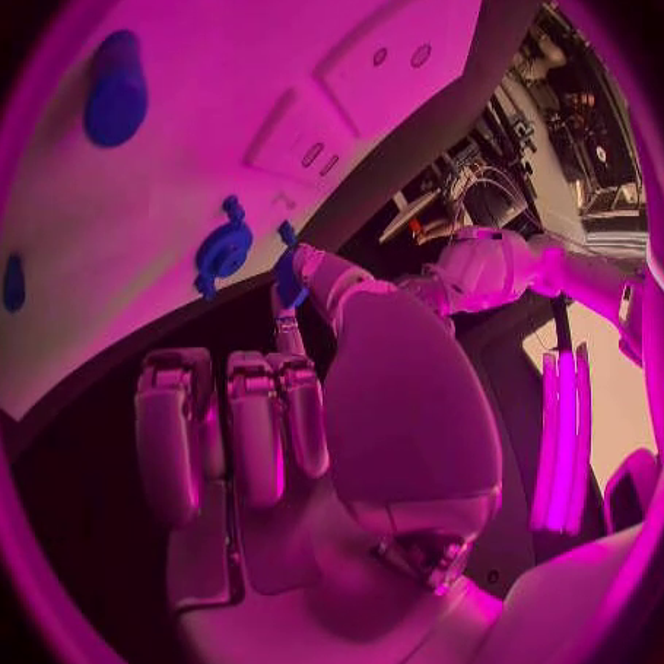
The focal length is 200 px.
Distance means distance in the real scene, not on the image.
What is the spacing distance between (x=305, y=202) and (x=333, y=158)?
0.216 ft

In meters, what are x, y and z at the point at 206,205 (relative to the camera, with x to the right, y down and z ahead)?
(-0.093, -0.075, 0.116)

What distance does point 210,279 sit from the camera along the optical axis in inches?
7.08

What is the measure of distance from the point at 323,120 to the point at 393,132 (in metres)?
0.14

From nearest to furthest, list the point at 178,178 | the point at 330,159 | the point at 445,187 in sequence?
1. the point at 178,178
2. the point at 330,159
3. the point at 445,187

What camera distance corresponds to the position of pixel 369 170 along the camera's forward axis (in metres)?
0.26

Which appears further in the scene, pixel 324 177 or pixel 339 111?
pixel 324 177

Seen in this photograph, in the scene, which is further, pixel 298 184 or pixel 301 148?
pixel 298 184

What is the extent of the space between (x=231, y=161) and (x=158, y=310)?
0.15 m

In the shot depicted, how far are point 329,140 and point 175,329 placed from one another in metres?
0.28

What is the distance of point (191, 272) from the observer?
16.4 centimetres

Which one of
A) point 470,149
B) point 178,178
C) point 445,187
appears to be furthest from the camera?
point 445,187

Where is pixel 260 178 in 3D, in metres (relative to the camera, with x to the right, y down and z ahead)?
(-0.059, -0.102, 0.138)

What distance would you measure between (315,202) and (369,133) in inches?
4.17

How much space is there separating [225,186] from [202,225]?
0.03 meters

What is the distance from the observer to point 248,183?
5.21 inches

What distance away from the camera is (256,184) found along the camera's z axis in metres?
0.14

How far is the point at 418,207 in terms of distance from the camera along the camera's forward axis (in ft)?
4.17

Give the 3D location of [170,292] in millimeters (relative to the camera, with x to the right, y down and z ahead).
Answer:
(-162, -32, 156)

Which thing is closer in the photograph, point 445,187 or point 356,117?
point 356,117

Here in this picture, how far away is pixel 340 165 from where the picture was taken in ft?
0.65

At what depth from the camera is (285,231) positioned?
0.24m

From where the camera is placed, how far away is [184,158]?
0.07 meters
